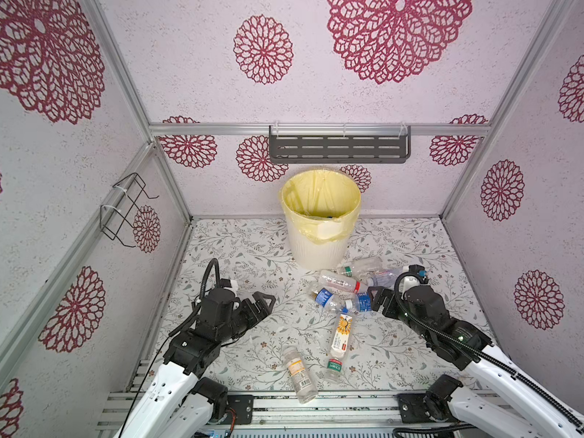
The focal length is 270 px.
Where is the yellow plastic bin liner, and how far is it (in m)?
(322, 205), 1.079 m
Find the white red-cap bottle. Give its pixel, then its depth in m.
(341, 280), 0.960 m
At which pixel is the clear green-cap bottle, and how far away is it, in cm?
(369, 264), 107.5 cm
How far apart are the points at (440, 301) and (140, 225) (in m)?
0.939
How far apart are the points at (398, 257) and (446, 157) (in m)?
0.429
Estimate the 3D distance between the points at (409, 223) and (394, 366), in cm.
63.8
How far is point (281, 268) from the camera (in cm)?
106.0
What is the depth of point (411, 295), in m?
0.572
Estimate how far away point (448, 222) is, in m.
1.264
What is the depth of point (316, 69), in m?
0.821
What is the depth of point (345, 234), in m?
0.863
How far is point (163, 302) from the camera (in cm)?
99.6
